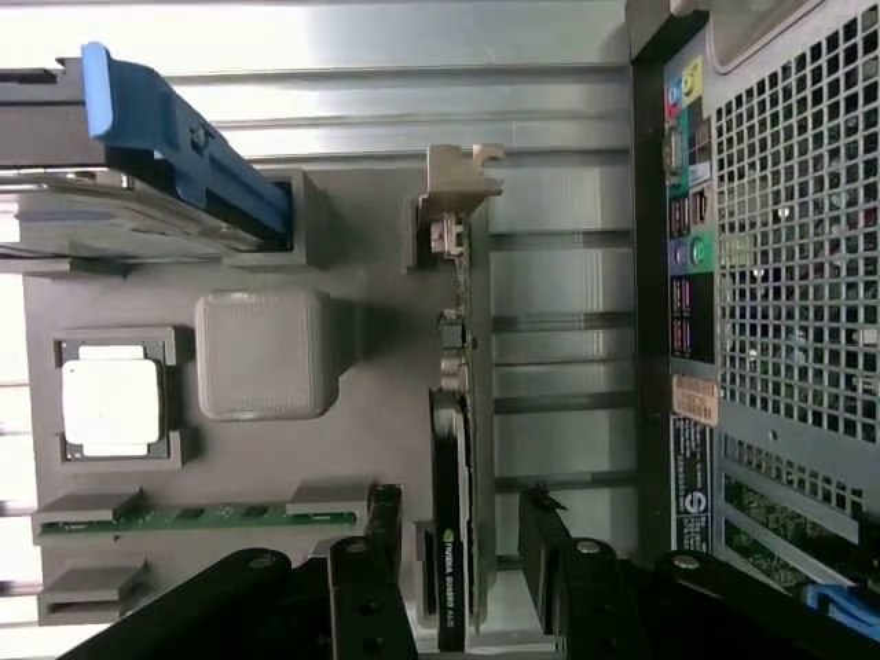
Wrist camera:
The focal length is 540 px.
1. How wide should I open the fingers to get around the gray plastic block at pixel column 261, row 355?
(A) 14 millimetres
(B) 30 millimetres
B
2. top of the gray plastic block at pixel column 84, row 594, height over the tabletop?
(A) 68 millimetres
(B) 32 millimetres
B
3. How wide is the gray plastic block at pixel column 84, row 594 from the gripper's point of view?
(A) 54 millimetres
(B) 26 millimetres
B
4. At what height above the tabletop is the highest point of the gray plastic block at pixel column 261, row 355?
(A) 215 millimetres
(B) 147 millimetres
B
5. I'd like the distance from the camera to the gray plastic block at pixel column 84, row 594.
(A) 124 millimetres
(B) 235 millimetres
B
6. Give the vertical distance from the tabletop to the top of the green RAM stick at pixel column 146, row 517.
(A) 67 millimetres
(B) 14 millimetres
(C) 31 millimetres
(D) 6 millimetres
C
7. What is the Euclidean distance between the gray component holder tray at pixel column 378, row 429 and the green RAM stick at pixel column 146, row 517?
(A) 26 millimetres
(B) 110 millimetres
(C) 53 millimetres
B
